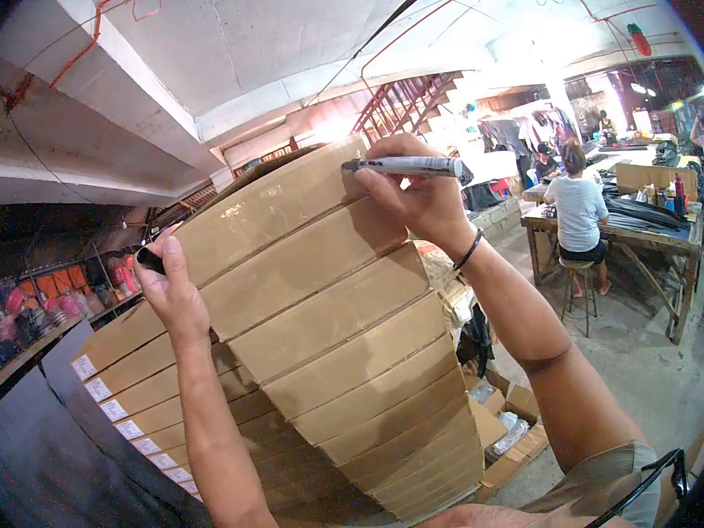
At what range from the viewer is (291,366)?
28.9 cm

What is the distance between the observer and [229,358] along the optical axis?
270mm

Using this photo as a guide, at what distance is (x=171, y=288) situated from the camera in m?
0.224

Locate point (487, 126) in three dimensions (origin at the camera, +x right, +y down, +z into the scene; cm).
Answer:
(285.4, -286.9, 460.3)

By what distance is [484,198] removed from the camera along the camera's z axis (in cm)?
434.3

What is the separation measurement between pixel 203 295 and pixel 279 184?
0.470 ft

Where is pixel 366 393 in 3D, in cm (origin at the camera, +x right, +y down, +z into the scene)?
(2.1, 16.5, 31.9)

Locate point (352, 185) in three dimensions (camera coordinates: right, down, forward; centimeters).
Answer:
(0.1, -8.2, 27.3)

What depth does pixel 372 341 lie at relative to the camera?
308mm

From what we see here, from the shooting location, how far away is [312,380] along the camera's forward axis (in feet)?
0.976

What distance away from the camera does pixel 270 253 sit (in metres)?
0.266

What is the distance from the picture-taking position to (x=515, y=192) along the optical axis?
541.9 centimetres

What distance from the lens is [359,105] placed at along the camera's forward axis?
3.866 metres
